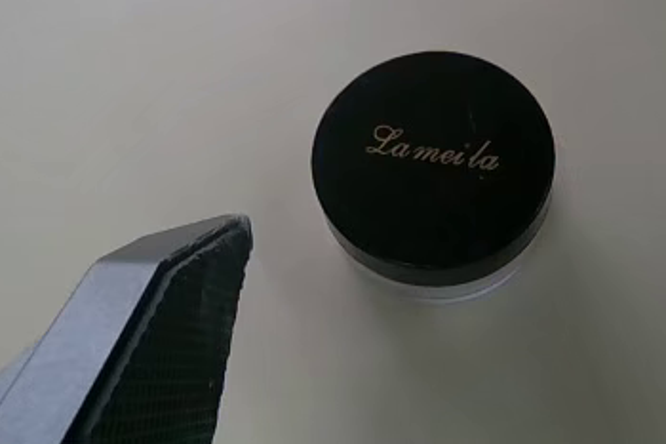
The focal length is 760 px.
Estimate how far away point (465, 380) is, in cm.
15.9
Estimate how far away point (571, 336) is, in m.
0.160
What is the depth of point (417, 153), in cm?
15.5
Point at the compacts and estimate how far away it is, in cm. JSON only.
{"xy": [434, 172], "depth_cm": 15.3}
